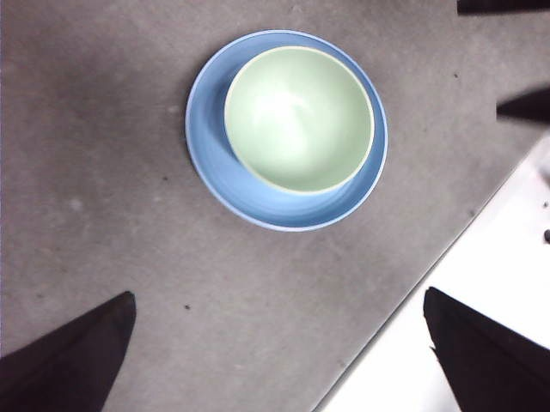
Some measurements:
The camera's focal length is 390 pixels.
Distance between end-effector fingertips and the blue plate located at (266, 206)?
(A) 26.3 centimetres
(B) 13.3 centimetres
Answer: (A) 26.3 centimetres
Ignoring left-right and up-down, how far ahead of the fingers along the gripper's pointing direction is the green bowl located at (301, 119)?
(A) 30.2 centimetres
(B) 14.1 centimetres
Answer: (A) 30.2 centimetres
For the green bowl, what's the left/right correction for the gripper?
Answer: 1.9 centimetres right.
